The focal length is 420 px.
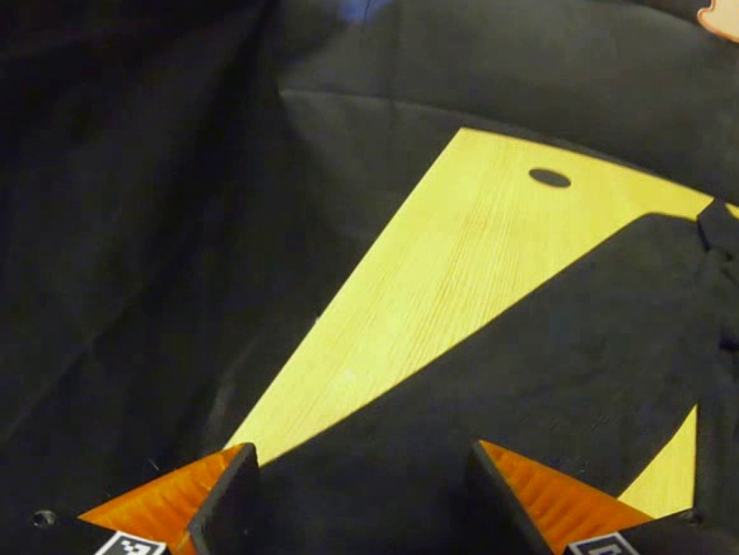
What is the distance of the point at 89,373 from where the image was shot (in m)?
0.388

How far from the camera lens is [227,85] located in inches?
21.26

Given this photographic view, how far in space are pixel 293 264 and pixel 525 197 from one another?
570mm

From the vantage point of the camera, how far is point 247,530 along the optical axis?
110 mm

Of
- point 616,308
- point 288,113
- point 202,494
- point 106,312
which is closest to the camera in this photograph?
point 202,494

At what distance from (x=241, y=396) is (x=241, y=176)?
1.433 feet

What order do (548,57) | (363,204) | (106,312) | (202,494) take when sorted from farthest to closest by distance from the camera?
(363,204) > (548,57) > (106,312) > (202,494)

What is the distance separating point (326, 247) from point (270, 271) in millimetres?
217

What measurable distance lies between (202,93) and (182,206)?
193 mm

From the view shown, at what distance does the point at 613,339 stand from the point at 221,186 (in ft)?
1.906

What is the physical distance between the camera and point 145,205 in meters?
0.452

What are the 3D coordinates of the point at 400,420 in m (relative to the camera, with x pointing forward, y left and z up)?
(0.173, -0.014, -0.074)

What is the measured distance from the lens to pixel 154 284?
48.7 cm

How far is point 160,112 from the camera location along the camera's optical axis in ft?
1.416

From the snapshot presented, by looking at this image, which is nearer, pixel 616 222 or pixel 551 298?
pixel 551 298

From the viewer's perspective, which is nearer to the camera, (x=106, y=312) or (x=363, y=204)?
(x=106, y=312)

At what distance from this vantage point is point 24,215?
0.945ft

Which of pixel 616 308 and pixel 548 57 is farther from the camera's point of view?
pixel 548 57

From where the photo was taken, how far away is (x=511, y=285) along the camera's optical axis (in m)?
0.254

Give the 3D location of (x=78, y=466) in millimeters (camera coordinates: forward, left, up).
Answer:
(353, 368, -267)

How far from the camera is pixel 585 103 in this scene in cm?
55.6

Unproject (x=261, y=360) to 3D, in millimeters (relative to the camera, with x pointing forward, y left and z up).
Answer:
(739, 208, -182)

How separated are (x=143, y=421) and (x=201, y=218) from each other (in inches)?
13.86
